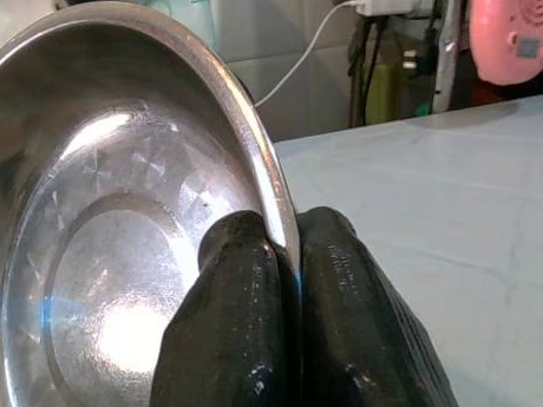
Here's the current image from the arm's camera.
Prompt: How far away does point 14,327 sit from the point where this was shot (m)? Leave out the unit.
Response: 0.174

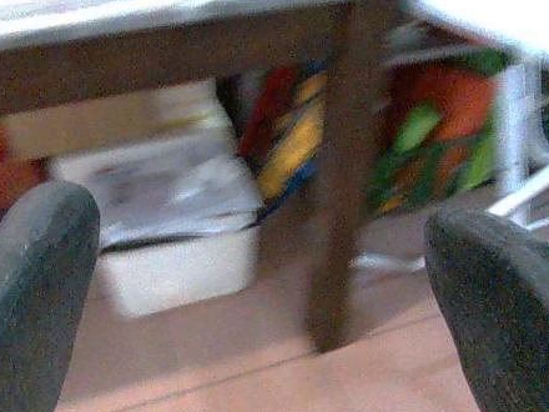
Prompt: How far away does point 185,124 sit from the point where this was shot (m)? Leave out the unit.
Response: 1.094

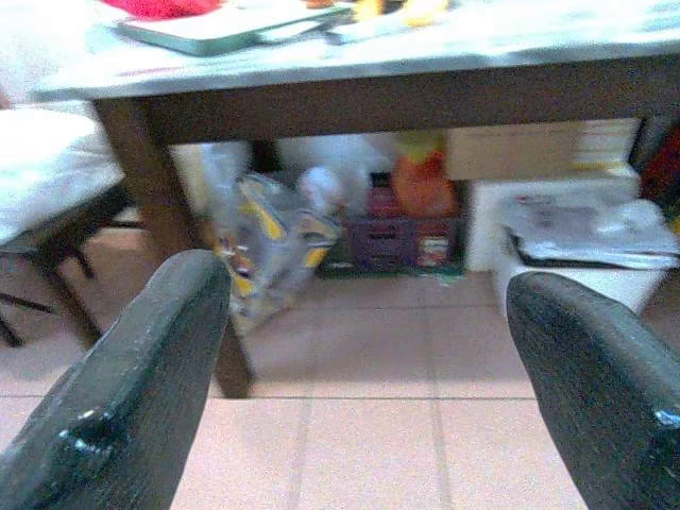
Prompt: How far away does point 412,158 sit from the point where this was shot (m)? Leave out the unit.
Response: 1.087

